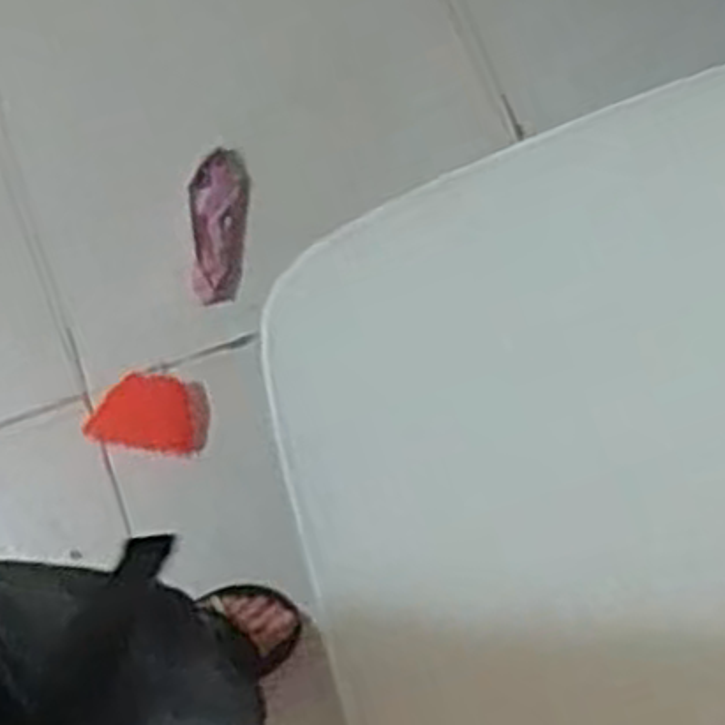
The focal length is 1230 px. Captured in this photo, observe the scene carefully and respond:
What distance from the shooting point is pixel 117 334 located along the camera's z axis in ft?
4.963

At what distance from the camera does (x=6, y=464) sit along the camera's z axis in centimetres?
147.5

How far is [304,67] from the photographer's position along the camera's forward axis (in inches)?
60.64

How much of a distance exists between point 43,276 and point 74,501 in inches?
10.88

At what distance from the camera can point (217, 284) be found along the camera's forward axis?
1483 mm

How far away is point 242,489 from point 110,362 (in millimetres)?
220

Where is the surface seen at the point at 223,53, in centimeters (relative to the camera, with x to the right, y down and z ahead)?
(-17.3, -38.4, 153.0)

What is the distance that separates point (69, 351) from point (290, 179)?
342mm

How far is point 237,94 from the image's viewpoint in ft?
5.026

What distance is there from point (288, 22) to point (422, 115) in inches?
8.14

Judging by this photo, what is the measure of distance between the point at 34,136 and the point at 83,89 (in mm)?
85

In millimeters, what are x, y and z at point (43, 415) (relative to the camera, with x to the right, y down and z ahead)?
(-376, 61, 1489)

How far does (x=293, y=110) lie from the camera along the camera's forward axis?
5.054ft

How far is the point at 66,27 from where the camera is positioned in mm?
1503

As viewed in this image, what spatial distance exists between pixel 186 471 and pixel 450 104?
1.855 feet

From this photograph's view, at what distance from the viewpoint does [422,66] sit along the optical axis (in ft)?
5.108

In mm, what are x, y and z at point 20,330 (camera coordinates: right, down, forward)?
(-410, -39, 1514)

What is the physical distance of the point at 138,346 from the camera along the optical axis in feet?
4.933
